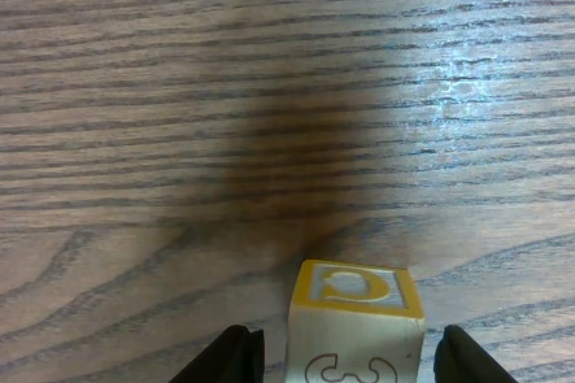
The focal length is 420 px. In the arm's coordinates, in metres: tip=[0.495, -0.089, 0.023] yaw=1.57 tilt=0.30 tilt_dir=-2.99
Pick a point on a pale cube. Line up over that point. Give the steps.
Pale cube: pixel (354, 295)
Where the gripper would land: (331, 350)
Gap right in the picture ≈ 0.005 m
Gap up in the picture ≈ 0.011 m
Picture right, in the arm's axes = (cos(yaw), sin(yaw)) = (cos(1.57), sin(1.57)) = (0.001, 1.000)
Picture up, in the arm's axes = (-sin(yaw), cos(yaw)) = (-1.000, 0.001)
Move = gap right * picture right + gap up * picture up = 0.005 * (0.001, 1.000) + 0.011 * (-1.000, 0.001) = (-0.011, 0.005) m
Target = tip + move = (0.495, -0.089) + (-0.011, 0.005) = (0.484, -0.084) m
Length of the move = sqrt((-0.011)^2 + 0.005^2) = 0.012 m
Lined up already (within 0.02 m)? 0.012 < 0.02, so yes
